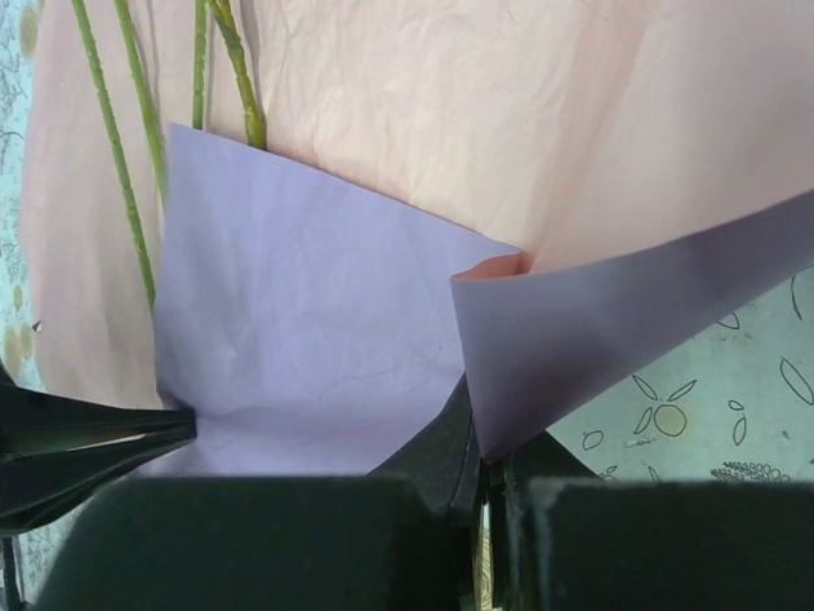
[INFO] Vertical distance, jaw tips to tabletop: 3.7 centimetres.
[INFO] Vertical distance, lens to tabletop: 15.8 centimetres.
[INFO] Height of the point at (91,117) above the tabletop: 0.0 centimetres.
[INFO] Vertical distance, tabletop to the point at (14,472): 9.0 centimetres.
